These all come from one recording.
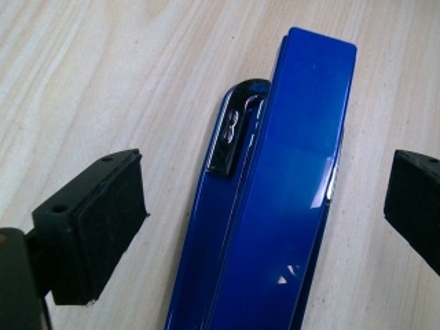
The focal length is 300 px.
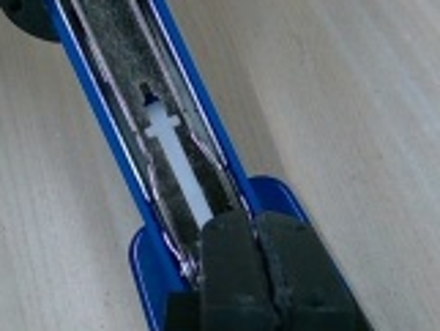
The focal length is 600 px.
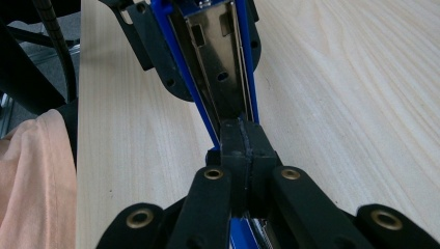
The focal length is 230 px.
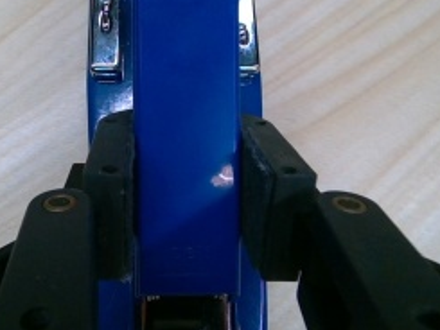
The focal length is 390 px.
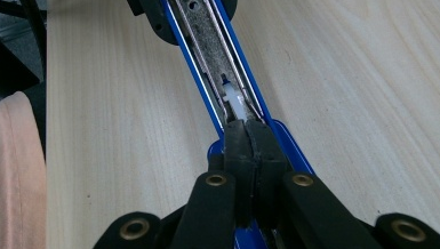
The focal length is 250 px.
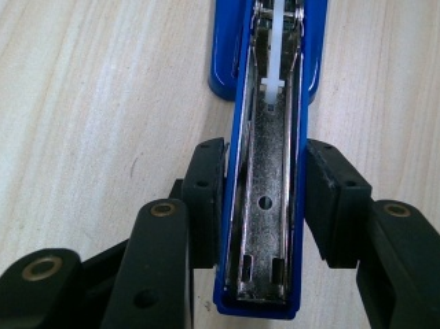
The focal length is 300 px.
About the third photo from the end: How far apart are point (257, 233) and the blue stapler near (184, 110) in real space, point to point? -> 3.2 cm
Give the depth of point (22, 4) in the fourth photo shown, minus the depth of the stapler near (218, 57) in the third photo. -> 5.7 cm
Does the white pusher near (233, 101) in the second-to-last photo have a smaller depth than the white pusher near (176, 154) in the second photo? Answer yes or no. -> yes
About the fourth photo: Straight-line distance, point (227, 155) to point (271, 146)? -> 1.0 cm
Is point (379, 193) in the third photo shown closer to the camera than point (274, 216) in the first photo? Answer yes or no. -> no
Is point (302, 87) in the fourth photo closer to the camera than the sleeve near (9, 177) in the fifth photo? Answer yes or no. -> yes
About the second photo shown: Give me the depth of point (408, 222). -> 16.3 cm
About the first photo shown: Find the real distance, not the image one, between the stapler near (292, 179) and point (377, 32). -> 12.4 cm
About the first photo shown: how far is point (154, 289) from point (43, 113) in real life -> 9.3 cm
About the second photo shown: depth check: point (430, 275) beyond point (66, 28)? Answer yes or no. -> yes
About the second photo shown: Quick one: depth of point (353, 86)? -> 18.4 cm
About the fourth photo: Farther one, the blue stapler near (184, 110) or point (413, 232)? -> point (413, 232)
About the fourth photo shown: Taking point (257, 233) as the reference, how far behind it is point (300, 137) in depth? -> 5.7 cm
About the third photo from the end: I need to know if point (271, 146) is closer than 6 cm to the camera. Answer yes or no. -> no
